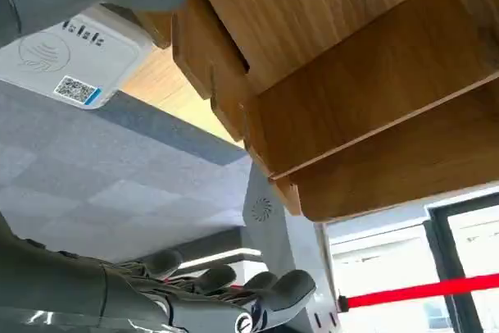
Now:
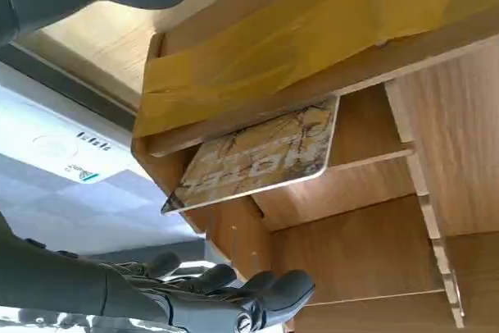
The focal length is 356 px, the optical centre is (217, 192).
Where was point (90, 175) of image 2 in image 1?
[92, 92]
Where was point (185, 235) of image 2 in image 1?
[216, 226]
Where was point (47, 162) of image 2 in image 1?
[42, 80]
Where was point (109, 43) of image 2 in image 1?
out of view
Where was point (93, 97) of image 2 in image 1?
out of view
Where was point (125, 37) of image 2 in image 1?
out of view
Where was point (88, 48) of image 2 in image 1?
out of view
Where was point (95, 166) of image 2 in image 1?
[93, 76]
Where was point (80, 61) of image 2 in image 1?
out of view
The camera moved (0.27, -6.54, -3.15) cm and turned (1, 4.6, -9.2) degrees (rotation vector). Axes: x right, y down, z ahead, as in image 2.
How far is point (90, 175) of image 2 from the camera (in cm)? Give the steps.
Match in image 1: (92, 92)
Lens distortion: small
With the camera's turn undone = (92, 92) rotated by (-1, -4.6, 9.2) degrees = (78, 74)
Disparity in y = 74 - 175 = -101 px
Pixels from centre = 74 - 192 = -118 px
Depth = (focal length * move down - pixels from centre * move ahead) / disparity = (356 * (-6.54) - (-118) * (-3.15)) / (-101) = (-2328.24 - 371.7) / (-101) = -2699.94 / (-101) = 26.7 cm
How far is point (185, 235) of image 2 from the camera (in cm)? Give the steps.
Match in image 1: (216, 226)
Lens distortion: small
With the camera's turn undone = (216, 226) rotated by (-1, -4.6, 9.2) degrees = (181, 230)
Disparity in y = 230 - 235 = -5 px, too small to triangulate
Depth: about 358.2 cm
